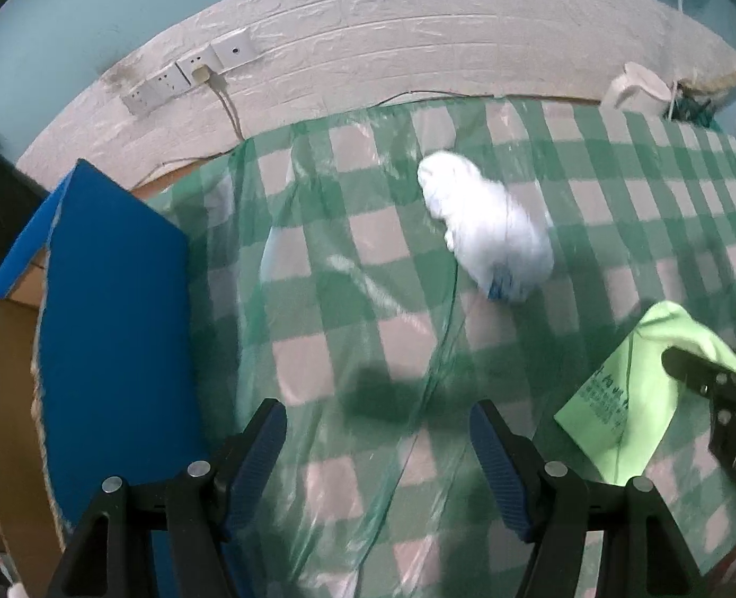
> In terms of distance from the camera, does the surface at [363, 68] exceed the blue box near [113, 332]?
Yes.
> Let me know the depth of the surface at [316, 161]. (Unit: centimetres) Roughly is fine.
20 cm.
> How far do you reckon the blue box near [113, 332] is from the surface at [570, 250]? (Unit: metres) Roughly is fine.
0.27 m.
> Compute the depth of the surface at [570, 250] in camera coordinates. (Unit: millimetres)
179 mm.
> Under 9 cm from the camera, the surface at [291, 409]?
No.
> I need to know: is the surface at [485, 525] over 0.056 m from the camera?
Yes.
